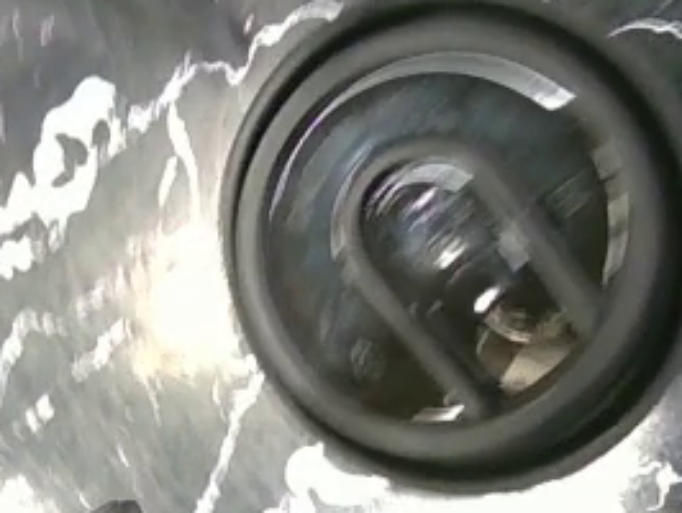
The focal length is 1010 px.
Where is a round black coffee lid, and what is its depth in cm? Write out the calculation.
Position in the image: (467, 203)
Edge pixels: (467, 1), (467, 486)
Apparent span = 486 - 1 = 485 px
Real span ≈ 8.2 cm
Depth = focal length * real span / apparent span = 1010 * 8.2 / 485 = 17.1 cm
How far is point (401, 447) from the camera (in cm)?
17.0
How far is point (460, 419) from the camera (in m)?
0.166
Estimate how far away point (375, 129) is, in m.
0.166
